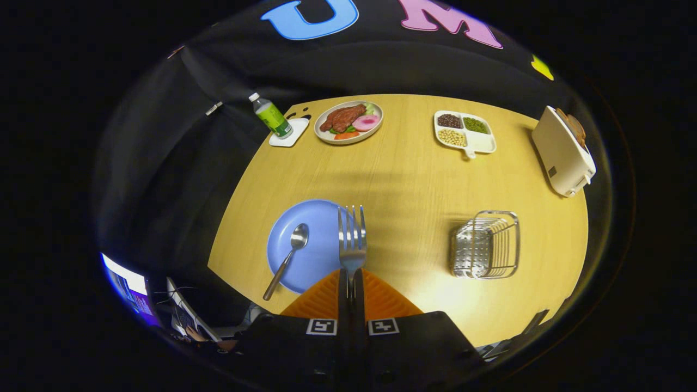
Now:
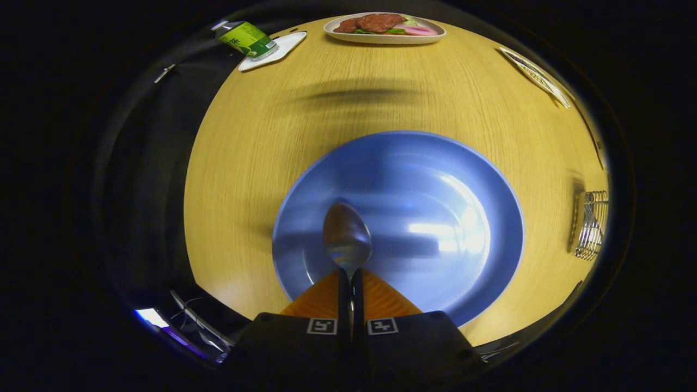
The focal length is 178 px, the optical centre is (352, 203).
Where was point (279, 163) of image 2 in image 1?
[280, 209]
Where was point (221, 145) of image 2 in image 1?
[255, 193]
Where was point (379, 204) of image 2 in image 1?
[309, 229]
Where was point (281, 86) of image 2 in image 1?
[289, 169]
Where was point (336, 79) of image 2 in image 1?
[312, 171]
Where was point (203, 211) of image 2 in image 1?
[236, 224]
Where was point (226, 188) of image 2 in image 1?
[253, 215]
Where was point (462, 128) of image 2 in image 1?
[354, 199]
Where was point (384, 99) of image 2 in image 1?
[326, 185]
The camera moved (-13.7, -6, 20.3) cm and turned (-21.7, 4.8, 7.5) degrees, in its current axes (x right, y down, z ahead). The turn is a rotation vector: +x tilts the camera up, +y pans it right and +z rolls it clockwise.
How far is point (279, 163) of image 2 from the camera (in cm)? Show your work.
Match in image 1: (280, 209)
Lens distortion: too large to triangulate
Depth by eye ≈ 17.1 cm
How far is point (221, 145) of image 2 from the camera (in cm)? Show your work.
Match in image 1: (255, 193)
Lens distortion: too large to triangulate
Depth by eye ≈ 19.9 cm
